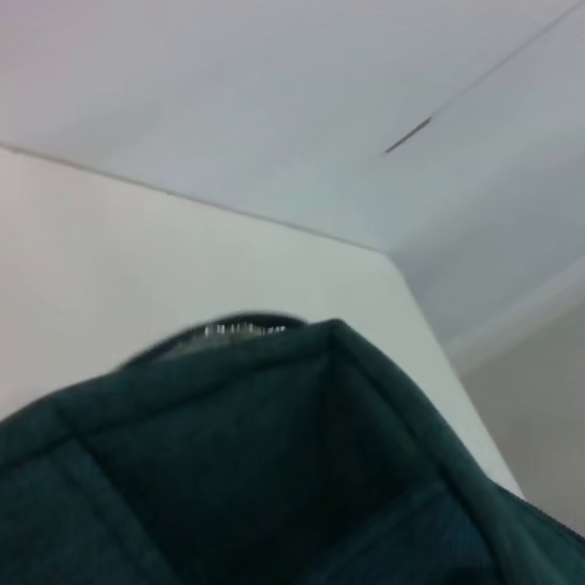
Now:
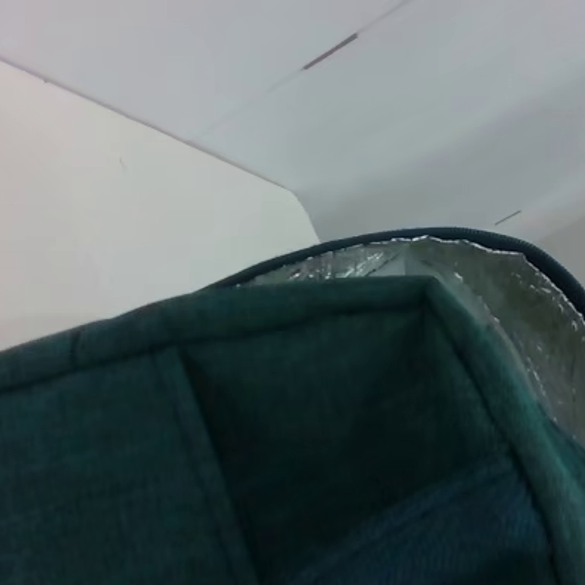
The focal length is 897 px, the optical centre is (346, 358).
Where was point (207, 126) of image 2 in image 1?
[302, 208]
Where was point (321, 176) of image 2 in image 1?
[408, 237]
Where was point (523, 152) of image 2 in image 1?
out of view
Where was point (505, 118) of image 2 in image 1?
[579, 167]
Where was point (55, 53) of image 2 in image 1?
[172, 170]
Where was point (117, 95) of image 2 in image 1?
[224, 194]
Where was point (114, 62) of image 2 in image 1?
[220, 170]
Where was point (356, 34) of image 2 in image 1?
[426, 119]
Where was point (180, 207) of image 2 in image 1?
[282, 282]
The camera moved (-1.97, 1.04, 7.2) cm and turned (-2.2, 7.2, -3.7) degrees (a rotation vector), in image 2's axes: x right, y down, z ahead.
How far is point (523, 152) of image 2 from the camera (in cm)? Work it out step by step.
Same point in image 1: out of view, so can't triangulate
Depth by eye ≈ 98.9 cm
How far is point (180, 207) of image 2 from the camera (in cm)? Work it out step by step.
Same point in image 1: (282, 282)
Lens distortion: small
With the camera's turn undone = (282, 282) rotated by (2.2, -7.2, 3.7) degrees = (173, 238)
Parallax in y = 238 − 207 = 31 px
Pixels from centre = 238 − 358 = -120 px
Depth = (focal length × move down − pixels from centre × move ahead) / parallax = (897 × 1.04 − (-120) × 7.2) / 31 = (932.88 − (-864)) / 31 = 1796.88 / 31 = 58.0 cm
